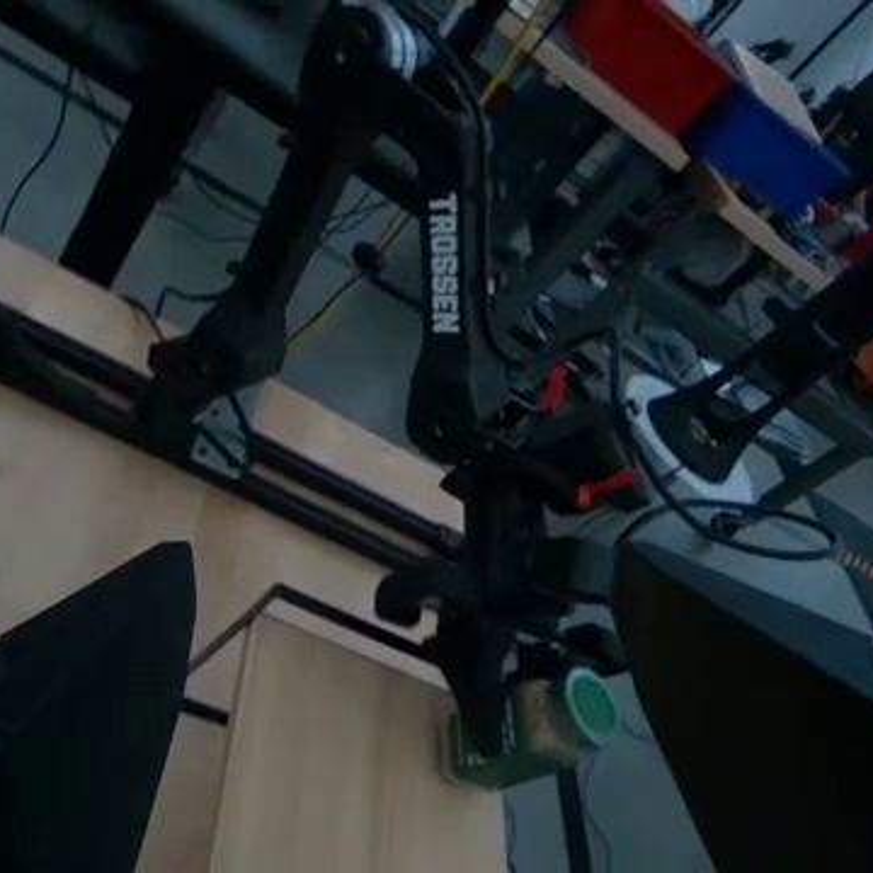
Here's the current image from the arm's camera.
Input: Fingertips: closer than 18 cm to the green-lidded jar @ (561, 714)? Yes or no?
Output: no
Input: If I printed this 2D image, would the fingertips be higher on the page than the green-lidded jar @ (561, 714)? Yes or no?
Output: yes
